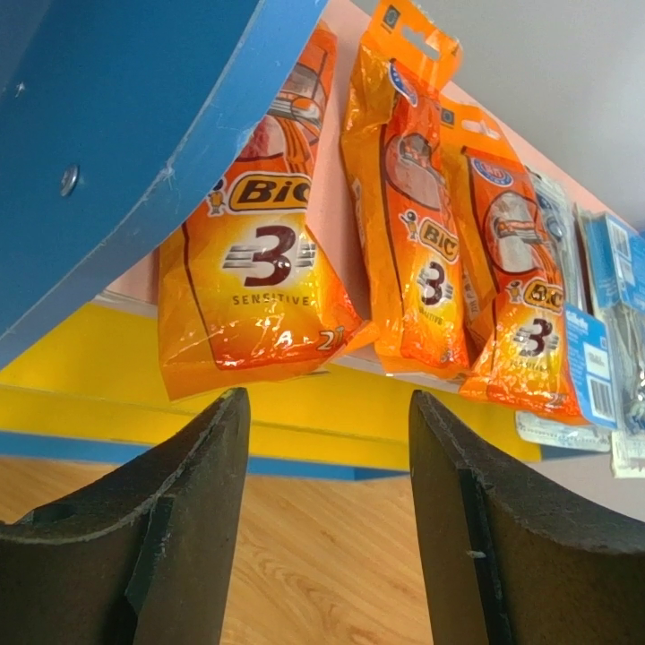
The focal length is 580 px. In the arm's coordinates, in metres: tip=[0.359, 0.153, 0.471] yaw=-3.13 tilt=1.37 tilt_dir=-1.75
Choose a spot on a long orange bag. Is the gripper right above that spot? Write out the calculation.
Long orange bag: pixel (258, 319)
Going straight down, the gripper lands at: (271, 420)
Gap right in the picture ≈ -0.006 m
Gap up in the picture ≈ 0.030 m
Picture right, in the arm's axes = (cos(yaw), sin(yaw)) = (cos(-3.13), sin(-3.13)) = (-1.000, -0.012)
Picture up, in the arm's axes = (-sin(yaw), cos(yaw)) = (0.012, -1.000)
Move = gap right · picture right + gap up · picture up = -0.006 · (-1.000, -0.012) + 0.030 · (0.012, -1.000) = (0.006, -0.030) m
Goal = tip + move = (0.359, 0.153) + (0.006, -0.030) = (0.365, 0.123) m
Distance to move = √(0.006² + (-0.030)²) = 0.031 m
Lined up (within 0.02 m)? 0.031 ≥ 0.02, so no
